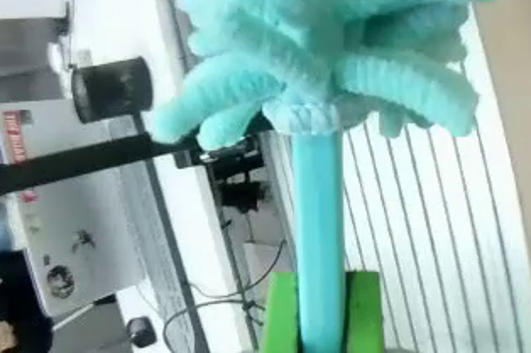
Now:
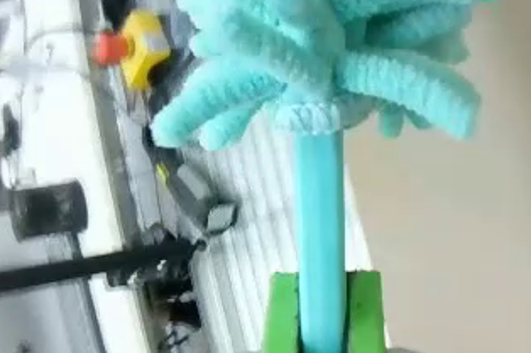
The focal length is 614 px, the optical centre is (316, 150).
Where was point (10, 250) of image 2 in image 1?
[72, 133]
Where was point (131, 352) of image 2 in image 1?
[199, 233]
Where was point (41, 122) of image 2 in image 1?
[97, 1]
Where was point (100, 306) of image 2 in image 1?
[167, 188]
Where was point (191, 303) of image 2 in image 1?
[257, 183]
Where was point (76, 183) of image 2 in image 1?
[140, 59]
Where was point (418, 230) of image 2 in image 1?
out of view
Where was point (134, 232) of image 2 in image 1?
hidden
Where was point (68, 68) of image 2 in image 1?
out of view
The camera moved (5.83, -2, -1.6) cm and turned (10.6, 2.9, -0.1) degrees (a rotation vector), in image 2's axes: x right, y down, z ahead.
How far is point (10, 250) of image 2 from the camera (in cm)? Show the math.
Same point in image 1: (72, 133)
Lens distortion: too large to triangulate
Depth by eye ~ 94.1 cm
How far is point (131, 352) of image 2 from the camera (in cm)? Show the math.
Same point in image 1: (199, 233)
Lens distortion: too large to triangulate
Depth by eye ~ 76.4 cm
